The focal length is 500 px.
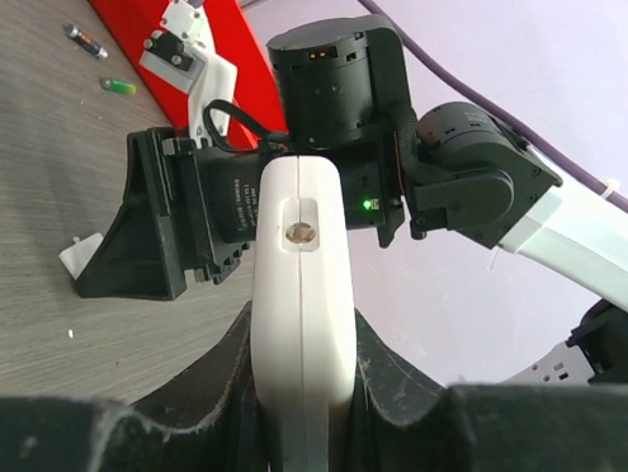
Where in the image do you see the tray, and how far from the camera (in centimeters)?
(132, 28), 49.4 centimeters

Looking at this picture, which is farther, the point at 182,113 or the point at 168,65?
the point at 182,113

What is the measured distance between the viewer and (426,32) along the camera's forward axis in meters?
0.834

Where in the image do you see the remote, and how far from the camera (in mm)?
(303, 267), 86 mm

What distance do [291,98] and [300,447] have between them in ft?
0.684

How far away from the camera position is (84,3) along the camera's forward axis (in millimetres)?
474

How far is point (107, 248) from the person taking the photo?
1.027 ft

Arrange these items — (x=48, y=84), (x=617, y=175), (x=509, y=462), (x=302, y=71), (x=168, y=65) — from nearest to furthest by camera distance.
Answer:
(x=509, y=462), (x=302, y=71), (x=168, y=65), (x=48, y=84), (x=617, y=175)

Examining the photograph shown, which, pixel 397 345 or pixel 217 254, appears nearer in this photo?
pixel 217 254

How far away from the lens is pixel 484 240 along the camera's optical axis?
301 millimetres

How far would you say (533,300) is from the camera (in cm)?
77.1

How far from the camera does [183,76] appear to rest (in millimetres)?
299

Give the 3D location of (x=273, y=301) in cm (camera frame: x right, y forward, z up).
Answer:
(-0.7, 8.2, -1.1)

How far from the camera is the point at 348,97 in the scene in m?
0.258

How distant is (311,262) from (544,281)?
772 millimetres

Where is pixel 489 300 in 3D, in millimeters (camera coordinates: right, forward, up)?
(279, 787, -102)

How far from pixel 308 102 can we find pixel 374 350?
18.3 centimetres

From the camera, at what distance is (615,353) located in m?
0.391

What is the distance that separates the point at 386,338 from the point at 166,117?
493mm
